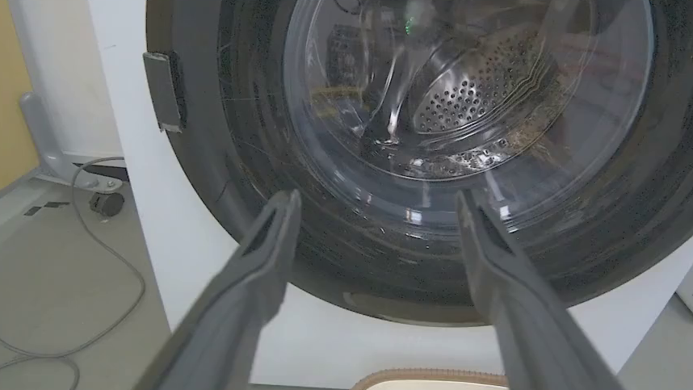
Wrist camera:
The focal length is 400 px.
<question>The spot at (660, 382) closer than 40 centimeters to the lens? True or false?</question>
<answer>false</answer>
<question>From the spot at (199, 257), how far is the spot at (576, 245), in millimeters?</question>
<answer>distance from the spot at (199, 257) to the spot at (576, 245) is roughly 397 millimeters</answer>
